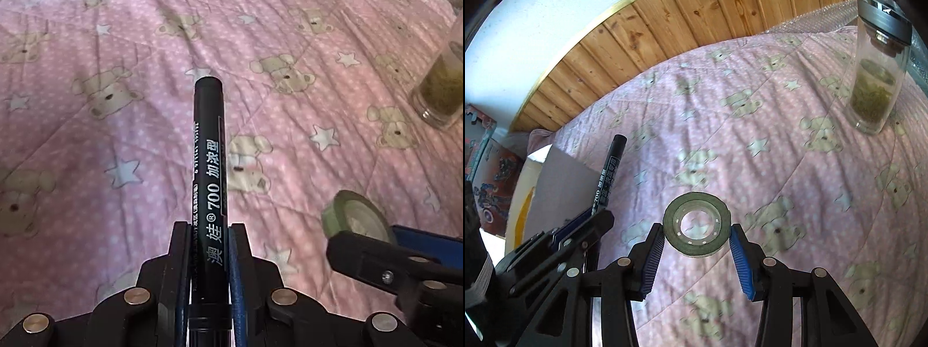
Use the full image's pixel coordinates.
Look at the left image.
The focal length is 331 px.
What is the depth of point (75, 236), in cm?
20.6
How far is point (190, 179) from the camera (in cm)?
24.4
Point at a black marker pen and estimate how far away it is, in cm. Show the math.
Location: (208, 167)
Edge pixels: (191, 236), (227, 236)
Size in pixels = 227 - 191 = 36 px
Actual size: about 1.3 cm
Depth = focal length * actual size / size in pixels = 331 * 1.3 / 36 = 12.0 cm
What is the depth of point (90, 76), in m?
0.292
